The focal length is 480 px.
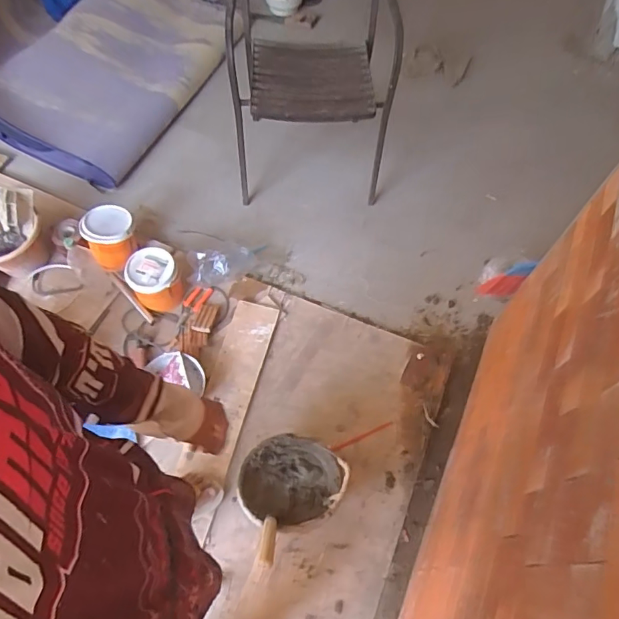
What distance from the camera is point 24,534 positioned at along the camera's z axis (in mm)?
239

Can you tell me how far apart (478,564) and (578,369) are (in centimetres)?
37.4

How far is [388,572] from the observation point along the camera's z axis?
1.28 metres

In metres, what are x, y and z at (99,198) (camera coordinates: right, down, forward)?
(-0.793, -0.419, 1.823)

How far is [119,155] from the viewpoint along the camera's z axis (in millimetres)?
1897

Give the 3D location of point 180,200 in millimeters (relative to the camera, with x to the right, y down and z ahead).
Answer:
(-497, -417, 1850)

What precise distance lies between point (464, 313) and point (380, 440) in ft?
1.69

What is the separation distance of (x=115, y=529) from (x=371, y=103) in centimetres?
131.8

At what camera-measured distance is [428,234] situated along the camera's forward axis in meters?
1.86

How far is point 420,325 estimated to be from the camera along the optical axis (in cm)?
160.6

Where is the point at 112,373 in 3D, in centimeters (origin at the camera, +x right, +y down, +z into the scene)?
(-22.3, 7.2, 54.5)

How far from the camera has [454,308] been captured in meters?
1.61

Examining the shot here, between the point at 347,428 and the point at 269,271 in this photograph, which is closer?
the point at 347,428

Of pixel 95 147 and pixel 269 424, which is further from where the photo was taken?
pixel 95 147

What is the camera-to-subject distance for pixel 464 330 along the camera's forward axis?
156.9 centimetres

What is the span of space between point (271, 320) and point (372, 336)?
0.34 m

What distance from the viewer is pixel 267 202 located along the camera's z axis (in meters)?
1.81

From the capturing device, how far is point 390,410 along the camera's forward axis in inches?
57.98

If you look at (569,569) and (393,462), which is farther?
(393,462)

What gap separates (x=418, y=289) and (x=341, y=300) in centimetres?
27.9

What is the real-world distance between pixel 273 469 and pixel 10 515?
107.6 cm

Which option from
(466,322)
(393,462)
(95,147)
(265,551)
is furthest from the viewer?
(95,147)

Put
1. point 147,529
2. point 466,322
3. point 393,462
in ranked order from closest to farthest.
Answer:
1. point 147,529
2. point 393,462
3. point 466,322
